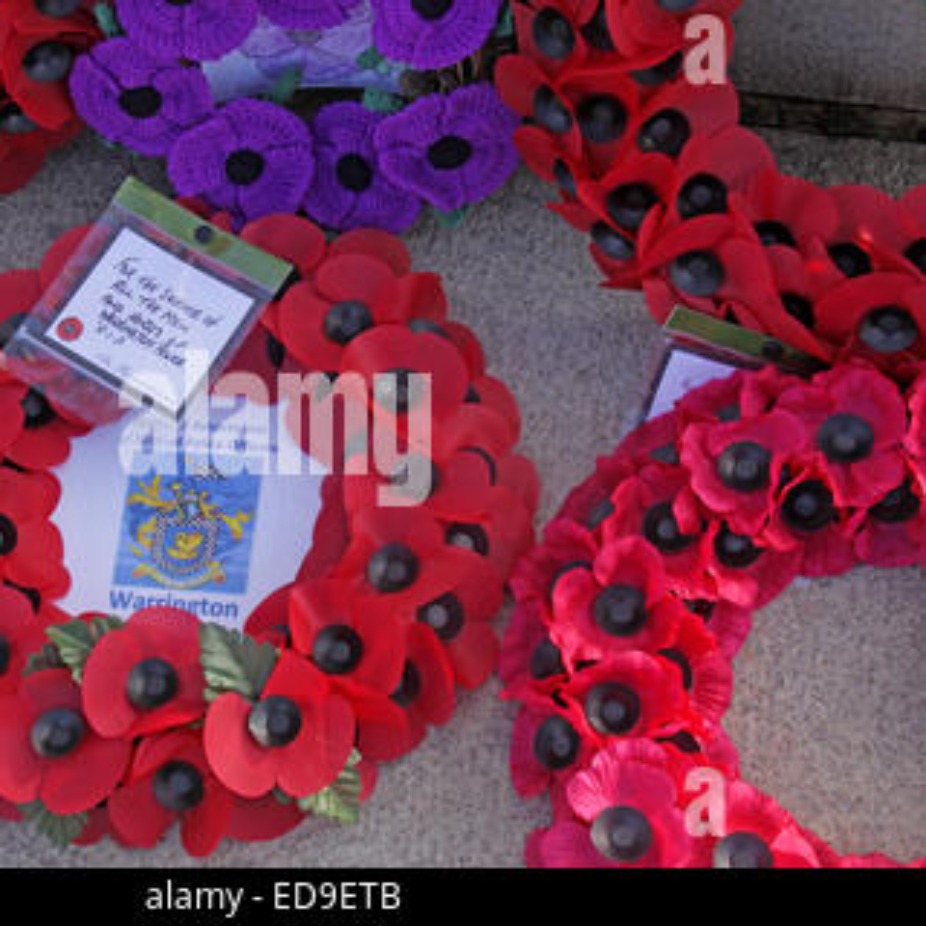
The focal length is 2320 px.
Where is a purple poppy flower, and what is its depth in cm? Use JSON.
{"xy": [244, 160], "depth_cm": 155.3}
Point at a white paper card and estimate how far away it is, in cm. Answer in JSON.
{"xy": [186, 513], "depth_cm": 150.0}
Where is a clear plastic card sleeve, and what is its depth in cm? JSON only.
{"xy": [143, 311], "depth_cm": 152.7}
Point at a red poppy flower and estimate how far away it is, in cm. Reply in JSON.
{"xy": [620, 814], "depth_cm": 132.5}
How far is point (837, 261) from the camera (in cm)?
146.0
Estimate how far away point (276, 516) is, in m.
1.495
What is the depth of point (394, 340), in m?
1.475
